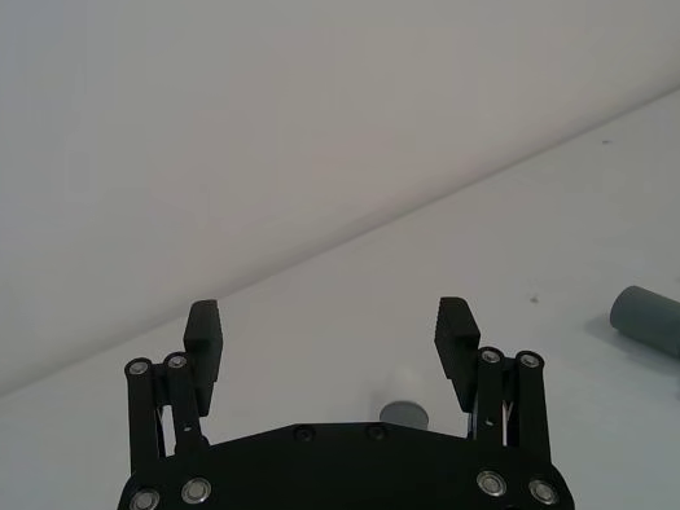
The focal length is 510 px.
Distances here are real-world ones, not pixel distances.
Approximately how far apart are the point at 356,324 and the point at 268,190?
143 millimetres

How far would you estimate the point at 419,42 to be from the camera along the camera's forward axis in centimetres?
44.3

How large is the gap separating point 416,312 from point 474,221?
14.1cm

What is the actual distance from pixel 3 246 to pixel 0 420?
0.381ft

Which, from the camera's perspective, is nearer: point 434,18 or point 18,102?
point 18,102

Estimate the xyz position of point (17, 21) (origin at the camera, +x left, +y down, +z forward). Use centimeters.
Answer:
(19.2, -14.0, 29.1)

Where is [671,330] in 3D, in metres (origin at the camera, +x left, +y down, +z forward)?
(-0.185, 0.042, 0.293)

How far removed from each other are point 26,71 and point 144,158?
0.296 ft

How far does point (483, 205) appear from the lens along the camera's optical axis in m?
0.492

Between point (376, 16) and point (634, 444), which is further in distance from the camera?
point (376, 16)

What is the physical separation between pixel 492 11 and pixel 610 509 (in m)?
0.408

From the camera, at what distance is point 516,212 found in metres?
0.472

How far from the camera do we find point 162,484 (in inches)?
3.82

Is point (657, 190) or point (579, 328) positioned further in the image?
point (657, 190)

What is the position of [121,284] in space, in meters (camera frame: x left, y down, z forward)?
(0.172, 0.023, 0.390)

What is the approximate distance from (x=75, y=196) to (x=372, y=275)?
228 mm

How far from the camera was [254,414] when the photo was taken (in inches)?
11.45

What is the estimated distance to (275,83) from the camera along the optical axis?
39.5 centimetres

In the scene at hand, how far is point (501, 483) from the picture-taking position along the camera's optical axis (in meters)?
0.099

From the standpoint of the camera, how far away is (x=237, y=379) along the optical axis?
32.0cm

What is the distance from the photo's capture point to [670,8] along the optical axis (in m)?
0.588
